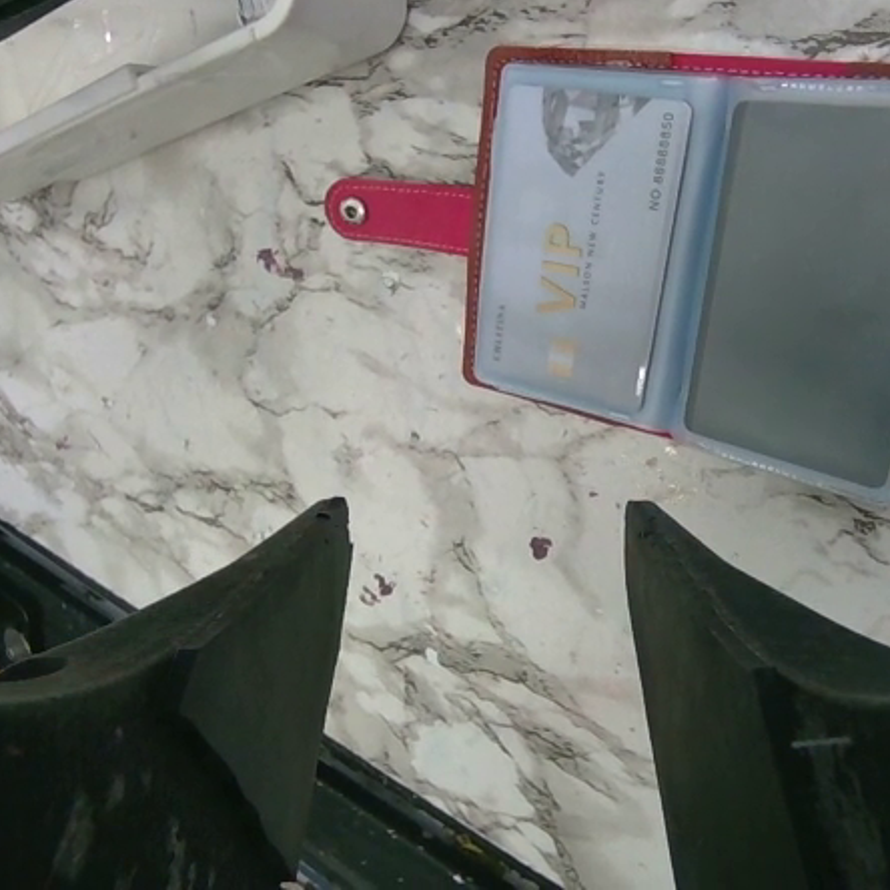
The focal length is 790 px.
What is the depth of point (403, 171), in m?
0.261
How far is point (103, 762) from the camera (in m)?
0.061
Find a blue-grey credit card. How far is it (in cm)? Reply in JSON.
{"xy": [586, 163], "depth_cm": 21.6}
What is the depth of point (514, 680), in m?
0.290
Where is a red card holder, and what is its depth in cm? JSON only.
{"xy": [369, 209], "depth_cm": 26.4}
